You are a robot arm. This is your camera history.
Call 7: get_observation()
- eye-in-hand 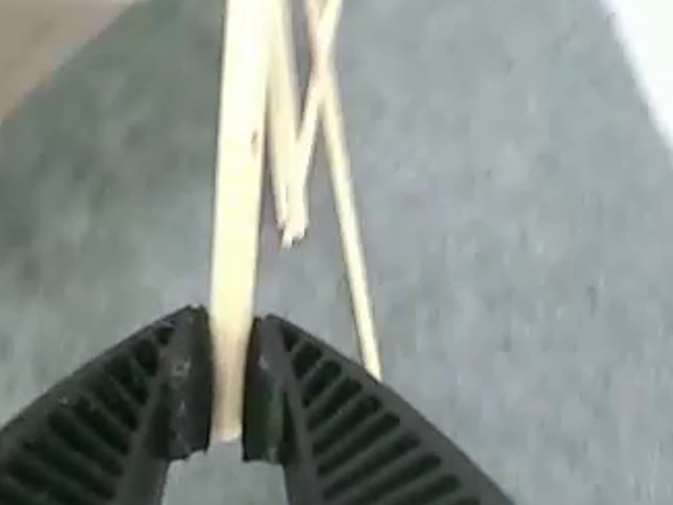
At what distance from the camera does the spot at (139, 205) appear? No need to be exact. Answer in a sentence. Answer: The spot at (139, 205) is at a depth of 333 millimeters.
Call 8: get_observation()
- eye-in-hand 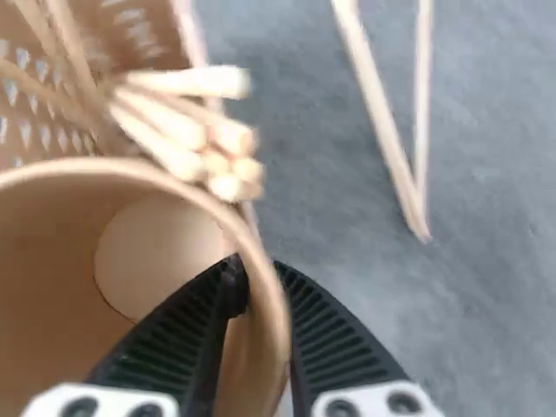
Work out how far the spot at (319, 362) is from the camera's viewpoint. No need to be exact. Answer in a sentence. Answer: In camera coordinates, the spot at (319, 362) has a depth of 89 millimeters.
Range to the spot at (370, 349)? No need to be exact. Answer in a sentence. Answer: The z-distance from the camera to the spot at (370, 349) is 91 millimeters.
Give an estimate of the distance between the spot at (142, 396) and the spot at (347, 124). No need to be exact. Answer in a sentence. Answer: Taking depth into account, the spot at (142, 396) and the spot at (347, 124) are 216 millimeters apart.
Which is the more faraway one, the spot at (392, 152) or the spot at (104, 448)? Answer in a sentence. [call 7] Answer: Between the spot at (104, 448) and the spot at (392, 152), the one that lies farther from the camera is the spot at (392, 152).
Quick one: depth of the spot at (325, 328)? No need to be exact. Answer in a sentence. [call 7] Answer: The camera sees the spot at (325, 328) at a depth of 363 millimeters.
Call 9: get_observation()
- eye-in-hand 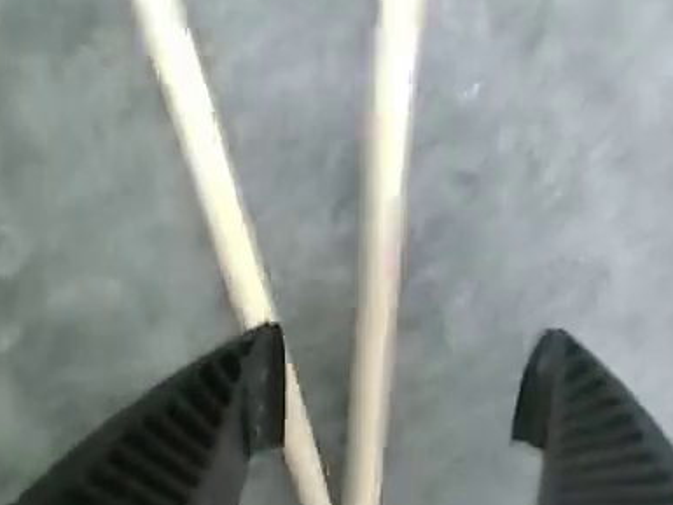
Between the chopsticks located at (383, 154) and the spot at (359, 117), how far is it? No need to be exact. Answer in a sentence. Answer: The spot at (359, 117) and the chopsticks located at (383, 154) are 10 millimeters apart.
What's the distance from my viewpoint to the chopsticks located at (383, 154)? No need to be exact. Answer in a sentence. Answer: The range from the camera to the chopsticks located at (383, 154) is 170 millimeters.
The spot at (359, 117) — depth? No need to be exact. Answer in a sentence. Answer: The range from the camera to the spot at (359, 117) is 167 millimeters.
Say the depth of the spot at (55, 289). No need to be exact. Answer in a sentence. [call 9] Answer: Looking through the camera, the spot at (55, 289) is about 142 millimeters away.
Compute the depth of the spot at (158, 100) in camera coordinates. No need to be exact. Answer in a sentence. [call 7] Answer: The spot at (158, 100) has a depth from the camera of 346 millimeters.
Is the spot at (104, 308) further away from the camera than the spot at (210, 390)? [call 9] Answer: yep
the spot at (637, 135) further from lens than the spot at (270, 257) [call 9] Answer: yep
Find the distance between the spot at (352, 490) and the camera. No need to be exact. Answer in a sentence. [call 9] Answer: The depth of the spot at (352, 490) is 167 millimeters.
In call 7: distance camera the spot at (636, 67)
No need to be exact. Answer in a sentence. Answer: As far as I can tell, the spot at (636, 67) is 512 millimeters from the camera.
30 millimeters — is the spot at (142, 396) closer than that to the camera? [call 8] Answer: nope
